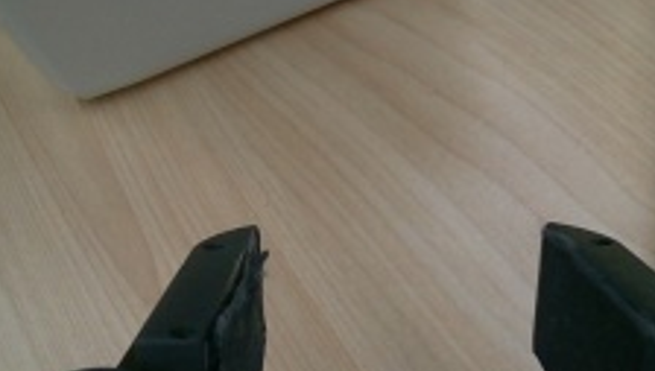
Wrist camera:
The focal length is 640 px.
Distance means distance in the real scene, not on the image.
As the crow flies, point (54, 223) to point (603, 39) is 19.5 centimetres.
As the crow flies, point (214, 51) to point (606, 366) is 18.8 centimetres.
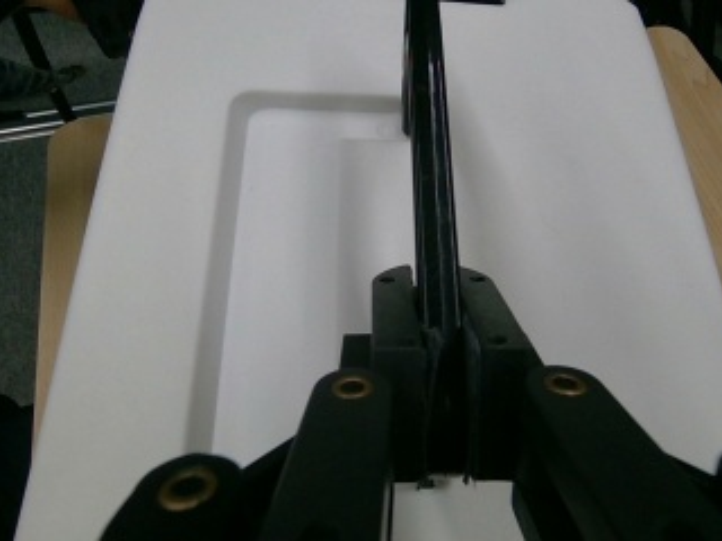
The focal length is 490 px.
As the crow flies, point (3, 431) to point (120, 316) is 41.5 centimetres.
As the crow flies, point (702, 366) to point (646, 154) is 7.9 centimetres.
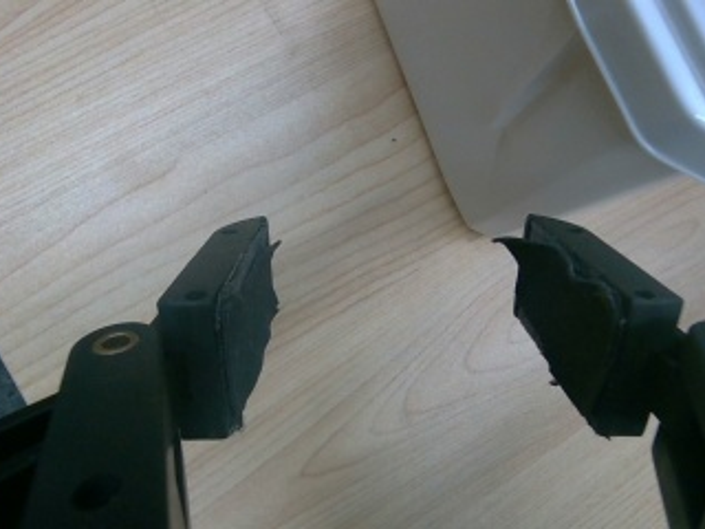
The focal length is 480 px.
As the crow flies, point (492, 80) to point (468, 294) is 9.3 centimetres.
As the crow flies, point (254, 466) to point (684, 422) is 15.3 centimetres.
